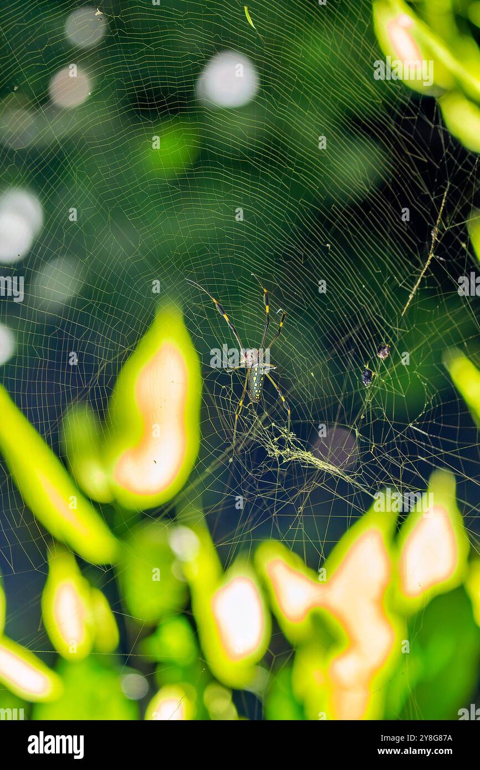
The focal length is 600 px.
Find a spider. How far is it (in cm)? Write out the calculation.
Location: (253, 359)
Edge pixels: (251, 274), (286, 436)
Apparent span = √((286 − 251)² + (436 − 274)²) = 166 px
True span ≈ 8.5 cm
Distance = focal length × true span / apparent span = 600 × 8.5 / 166 = 30.7 cm
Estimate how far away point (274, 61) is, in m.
0.31
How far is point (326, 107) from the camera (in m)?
0.31
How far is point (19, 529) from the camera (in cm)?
31.0
